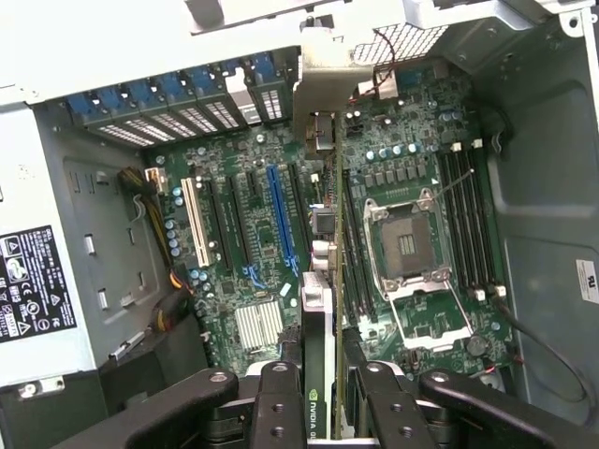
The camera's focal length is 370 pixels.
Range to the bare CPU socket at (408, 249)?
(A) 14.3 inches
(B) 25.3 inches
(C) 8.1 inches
A

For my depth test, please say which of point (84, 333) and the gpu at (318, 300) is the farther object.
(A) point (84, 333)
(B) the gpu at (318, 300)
A

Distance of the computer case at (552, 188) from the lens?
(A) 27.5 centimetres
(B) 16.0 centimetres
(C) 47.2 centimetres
A

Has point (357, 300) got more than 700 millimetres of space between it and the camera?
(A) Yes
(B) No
B

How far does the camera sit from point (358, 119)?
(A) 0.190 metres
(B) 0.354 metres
B

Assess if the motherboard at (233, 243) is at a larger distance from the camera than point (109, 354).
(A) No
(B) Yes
B

